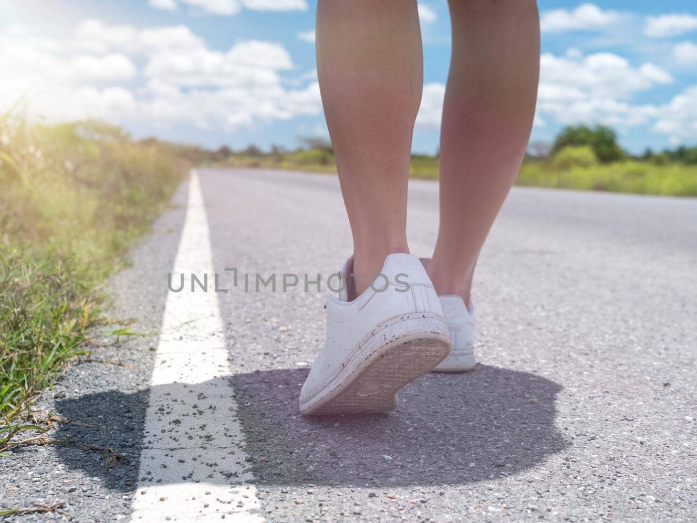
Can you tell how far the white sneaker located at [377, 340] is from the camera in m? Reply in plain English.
The white sneaker located at [377, 340] sits about 0.974 meters away.

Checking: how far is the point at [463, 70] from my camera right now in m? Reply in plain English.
I'd say 1.189 meters.

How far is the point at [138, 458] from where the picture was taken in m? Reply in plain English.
That's 0.962 meters.

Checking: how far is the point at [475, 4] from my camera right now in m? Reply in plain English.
The point at [475, 4] sits about 1.161 meters away.

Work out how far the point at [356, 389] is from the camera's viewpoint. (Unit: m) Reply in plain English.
I'd estimate 1.016 meters.

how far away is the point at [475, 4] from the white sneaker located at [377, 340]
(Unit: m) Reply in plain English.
Looks like 0.454 meters.

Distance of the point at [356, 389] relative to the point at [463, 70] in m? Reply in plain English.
Around 0.435 meters.

